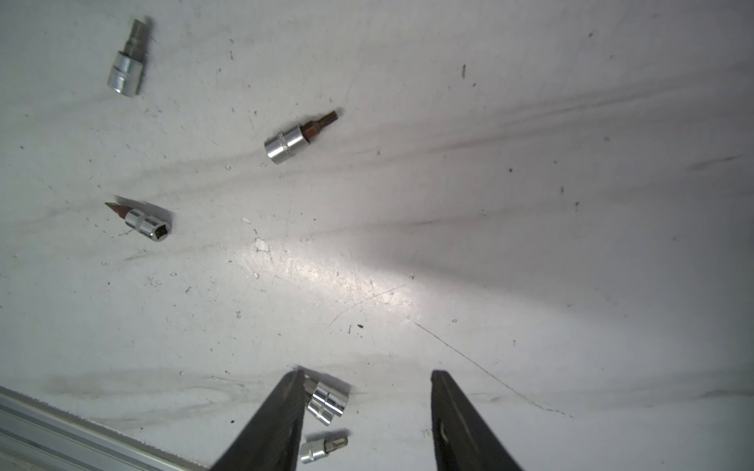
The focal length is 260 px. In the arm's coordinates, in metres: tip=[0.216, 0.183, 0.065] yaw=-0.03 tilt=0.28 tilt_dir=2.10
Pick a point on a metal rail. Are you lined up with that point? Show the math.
Metal rail: at (61, 432)
Where the gripper would land: (384, 310)
Gap right in the picture: about -0.263 m
Gap up in the picture: about -0.127 m
Picture right, in the arm's axes = (cos(yaw), sin(yaw)) = (cos(-0.03), sin(-0.03)) = (1.000, -0.030)
Picture up, in the arm's axes = (-sin(yaw), cos(yaw)) = (0.030, 1.000)
Move = gap right * picture right + gap up * picture up = -0.263 * (1.000, -0.030) + (-0.127) * (0.030, 1.000) = (-0.267, -0.119) m
New position = tip + move = (0.216, 0.183) + (-0.267, -0.119) = (-0.051, 0.064) m
Length of the move = sqrt((-0.267)^2 + (-0.119)^2) = 0.292 m
Lined up (within 0.02 m)? 0.292 >= 0.02, so no
